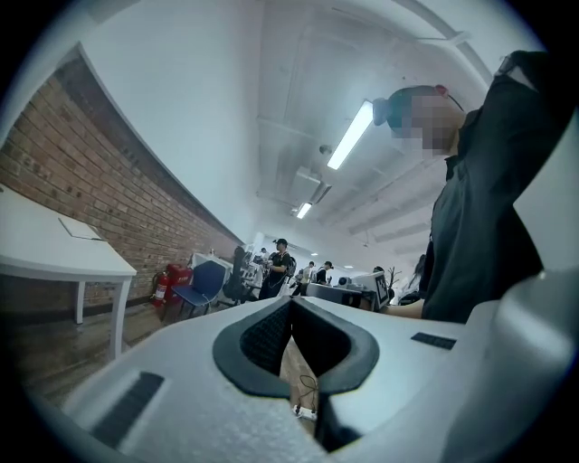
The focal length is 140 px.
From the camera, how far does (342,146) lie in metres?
1.770

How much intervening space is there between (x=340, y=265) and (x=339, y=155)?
12.908ft

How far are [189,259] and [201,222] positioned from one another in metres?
0.649

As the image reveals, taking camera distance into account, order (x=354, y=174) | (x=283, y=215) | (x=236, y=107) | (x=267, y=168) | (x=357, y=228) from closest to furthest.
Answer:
(x=236, y=107) → (x=354, y=174) → (x=267, y=168) → (x=357, y=228) → (x=283, y=215)

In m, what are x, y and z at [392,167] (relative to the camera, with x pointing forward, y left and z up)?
(2.127, -1.970, 1.184)

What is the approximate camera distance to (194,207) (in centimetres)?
165.8

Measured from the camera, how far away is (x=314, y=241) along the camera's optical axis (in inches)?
197.91

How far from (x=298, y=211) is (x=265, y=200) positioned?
1.188m

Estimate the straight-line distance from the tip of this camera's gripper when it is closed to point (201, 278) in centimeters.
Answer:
184.2

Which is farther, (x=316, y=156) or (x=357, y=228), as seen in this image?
(x=357, y=228)

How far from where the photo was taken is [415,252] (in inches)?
164.98

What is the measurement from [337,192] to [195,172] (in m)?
3.120

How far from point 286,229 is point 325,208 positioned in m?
1.697

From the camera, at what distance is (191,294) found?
4.086 feet

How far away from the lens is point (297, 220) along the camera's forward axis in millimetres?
5287

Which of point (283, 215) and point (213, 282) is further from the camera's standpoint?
point (283, 215)

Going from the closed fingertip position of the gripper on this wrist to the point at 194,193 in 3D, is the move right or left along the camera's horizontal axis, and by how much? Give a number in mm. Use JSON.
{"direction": "left", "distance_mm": 1090}

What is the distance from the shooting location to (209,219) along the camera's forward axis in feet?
7.130

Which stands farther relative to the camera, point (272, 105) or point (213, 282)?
point (272, 105)

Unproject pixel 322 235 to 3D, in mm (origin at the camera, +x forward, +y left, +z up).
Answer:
(5126, -1267, -240)

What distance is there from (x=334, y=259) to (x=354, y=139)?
160.35 inches

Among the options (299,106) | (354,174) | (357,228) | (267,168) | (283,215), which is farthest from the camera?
(283,215)

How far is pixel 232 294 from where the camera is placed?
6.325 ft

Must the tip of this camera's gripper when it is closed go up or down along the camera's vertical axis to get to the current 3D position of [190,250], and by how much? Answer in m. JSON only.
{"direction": "down", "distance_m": 0.271}

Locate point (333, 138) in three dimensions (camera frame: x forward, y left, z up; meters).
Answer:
(2.002, -0.742, 1.532)

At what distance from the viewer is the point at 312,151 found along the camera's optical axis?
2.404 meters

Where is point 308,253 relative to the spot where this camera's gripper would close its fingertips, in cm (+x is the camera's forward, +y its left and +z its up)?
(491.8, -69.0, -86.0)
